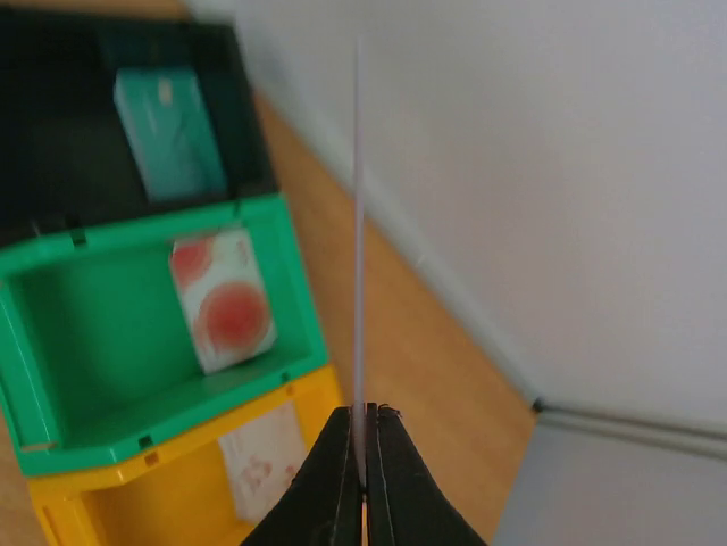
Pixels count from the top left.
the spot at 642,228 camera depth - 32.4 cm.
the spot at 88,101 depth - 30.6 cm.
the spot at 539,360 camera depth - 54.2 cm.
lens-to-spot at 135,79 distance - 31.0 cm.
